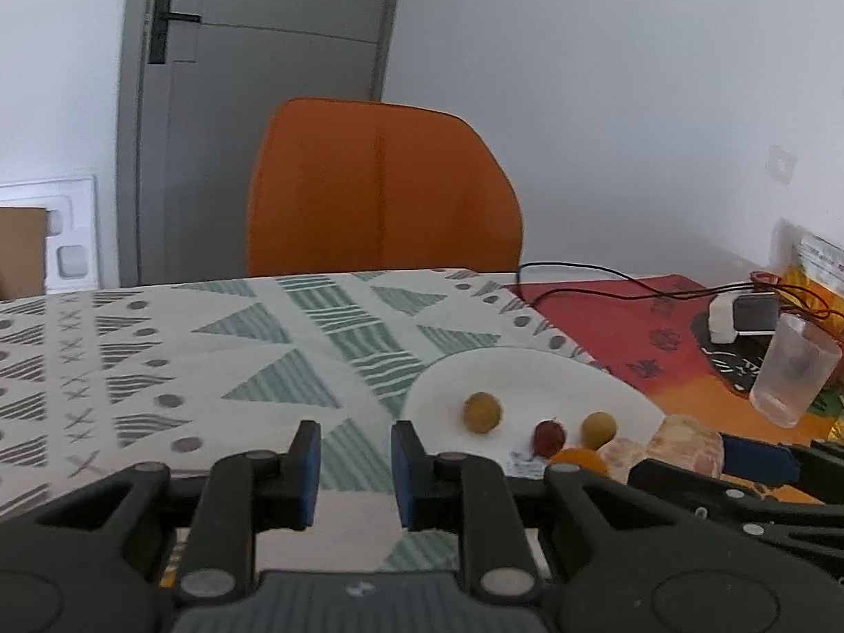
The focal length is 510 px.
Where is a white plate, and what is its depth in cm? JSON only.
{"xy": [537, 385], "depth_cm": 36.1}
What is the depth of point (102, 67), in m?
1.260
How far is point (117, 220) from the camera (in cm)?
149.6
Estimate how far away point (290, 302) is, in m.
0.464
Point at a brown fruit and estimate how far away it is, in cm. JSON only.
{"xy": [480, 409], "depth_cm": 32.7}
